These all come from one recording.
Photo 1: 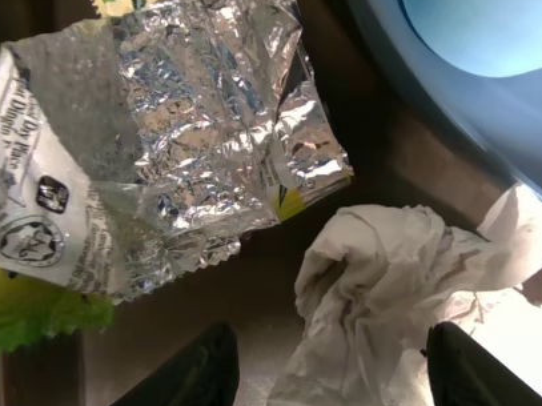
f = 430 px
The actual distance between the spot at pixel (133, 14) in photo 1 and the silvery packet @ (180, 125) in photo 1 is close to 1.2 in.
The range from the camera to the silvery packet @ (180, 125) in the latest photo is 4.6 in.
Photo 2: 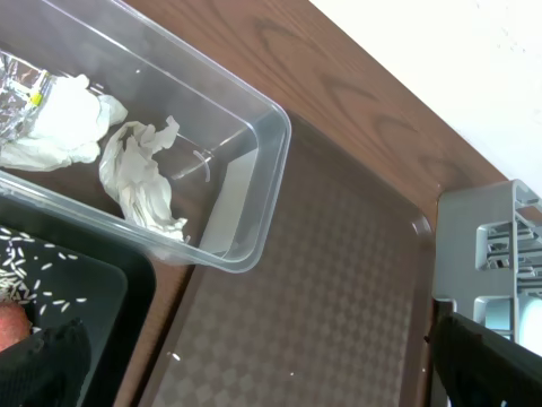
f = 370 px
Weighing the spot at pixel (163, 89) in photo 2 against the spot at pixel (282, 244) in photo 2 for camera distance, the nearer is the spot at pixel (163, 89) in photo 2.
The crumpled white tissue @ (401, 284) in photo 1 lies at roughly 3.5 in from the camera.
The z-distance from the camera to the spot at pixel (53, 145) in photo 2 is 10.0 in.
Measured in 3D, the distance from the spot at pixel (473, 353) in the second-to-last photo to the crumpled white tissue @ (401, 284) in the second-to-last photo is 0.8 in.
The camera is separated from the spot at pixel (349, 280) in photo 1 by 3.6 in.
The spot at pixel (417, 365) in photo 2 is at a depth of 17.1 in.
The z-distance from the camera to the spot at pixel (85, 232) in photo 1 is 3.0 in.
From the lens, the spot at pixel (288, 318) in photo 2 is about 14.0 in away.
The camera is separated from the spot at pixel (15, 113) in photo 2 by 8.9 in.
